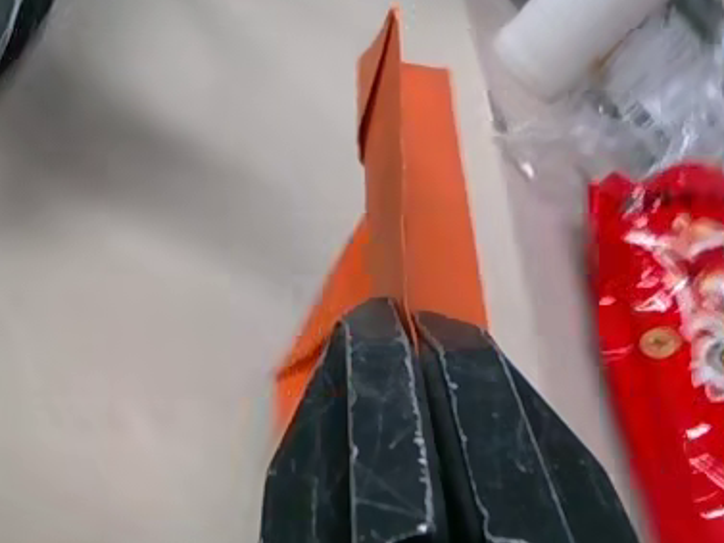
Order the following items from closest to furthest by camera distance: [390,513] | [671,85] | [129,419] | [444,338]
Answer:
[390,513]
[444,338]
[129,419]
[671,85]

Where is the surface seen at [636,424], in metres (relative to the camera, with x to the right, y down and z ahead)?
(0.108, 0.061, 0.300)

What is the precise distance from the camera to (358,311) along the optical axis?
0.09m

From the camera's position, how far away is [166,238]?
0.667ft

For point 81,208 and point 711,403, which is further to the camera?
point 711,403

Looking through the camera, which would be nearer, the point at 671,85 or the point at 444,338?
the point at 444,338

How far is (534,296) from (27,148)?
209mm

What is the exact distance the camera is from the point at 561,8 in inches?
16.83

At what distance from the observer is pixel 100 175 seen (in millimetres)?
200

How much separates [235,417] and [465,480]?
0.434 ft

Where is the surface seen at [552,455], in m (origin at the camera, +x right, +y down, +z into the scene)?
(0.017, 0.016, 0.068)

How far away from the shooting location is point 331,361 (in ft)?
0.26

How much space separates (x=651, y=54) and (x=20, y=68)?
0.34 metres

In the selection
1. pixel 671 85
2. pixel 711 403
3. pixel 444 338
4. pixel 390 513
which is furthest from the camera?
pixel 671 85

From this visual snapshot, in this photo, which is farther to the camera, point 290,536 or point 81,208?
point 81,208

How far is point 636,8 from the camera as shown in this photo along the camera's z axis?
422mm

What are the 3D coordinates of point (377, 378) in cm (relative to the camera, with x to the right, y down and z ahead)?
(0.1, 1.0, 7.2)

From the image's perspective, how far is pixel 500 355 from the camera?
7.9 cm

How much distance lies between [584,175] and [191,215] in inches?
10.17

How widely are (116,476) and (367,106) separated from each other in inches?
3.75

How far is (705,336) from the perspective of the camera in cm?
29.9

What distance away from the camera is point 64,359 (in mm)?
170

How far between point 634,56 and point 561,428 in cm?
39.2
